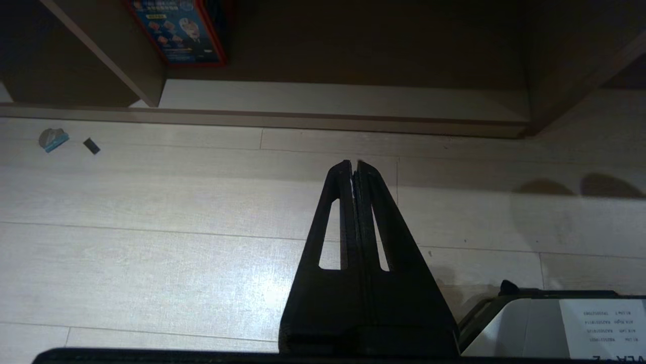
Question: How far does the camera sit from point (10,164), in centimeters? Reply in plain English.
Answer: The estimated depth of point (10,164) from the camera is 74.4 cm.

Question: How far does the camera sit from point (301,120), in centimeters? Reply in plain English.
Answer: The estimated depth of point (301,120) from the camera is 70.9 cm.

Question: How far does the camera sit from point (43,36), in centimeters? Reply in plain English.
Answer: The estimated depth of point (43,36) from the camera is 74.6 cm.

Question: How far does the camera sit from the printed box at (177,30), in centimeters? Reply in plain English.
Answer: The estimated depth of the printed box at (177,30) from the camera is 61.9 cm.

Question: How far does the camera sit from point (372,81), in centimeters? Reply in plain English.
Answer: The estimated depth of point (372,81) from the camera is 69.3 cm.

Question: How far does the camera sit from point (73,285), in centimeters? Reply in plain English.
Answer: The estimated depth of point (73,285) from the camera is 66.3 cm.

